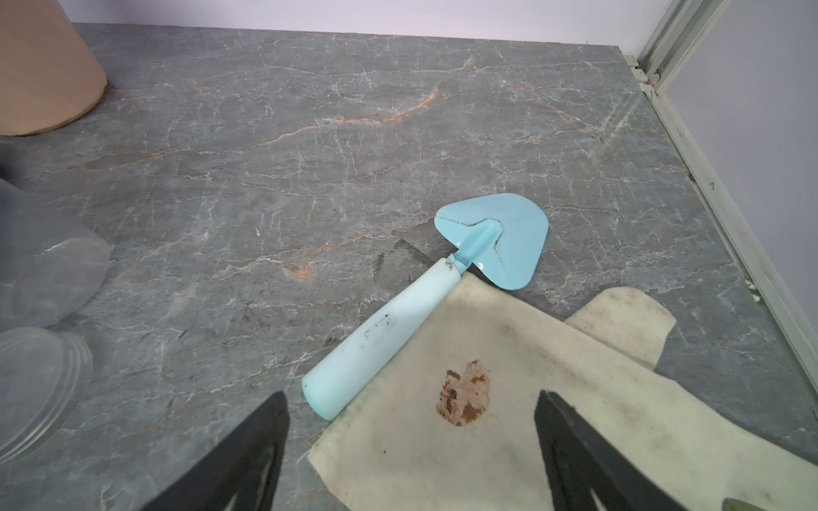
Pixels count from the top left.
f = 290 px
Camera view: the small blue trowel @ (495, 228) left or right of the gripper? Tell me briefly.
To line up with the small blue trowel @ (495, 228), the gripper must shift right.
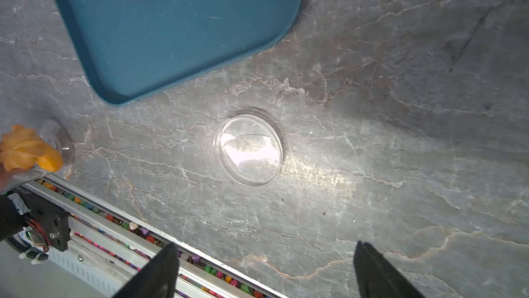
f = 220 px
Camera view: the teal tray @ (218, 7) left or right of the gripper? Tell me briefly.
To line up with the teal tray @ (218, 7), the gripper must shift left.
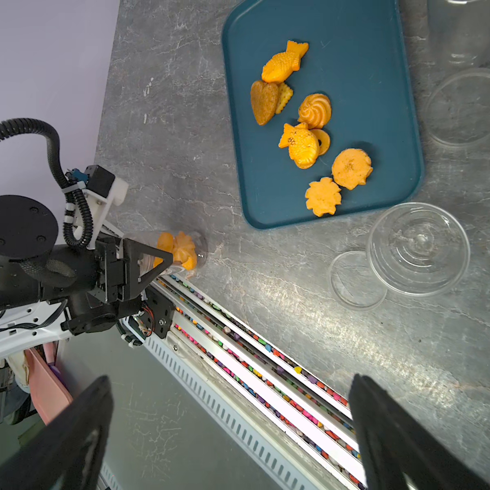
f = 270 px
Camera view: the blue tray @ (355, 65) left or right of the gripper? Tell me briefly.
To line up with the blue tray @ (355, 65), the gripper must shift right.
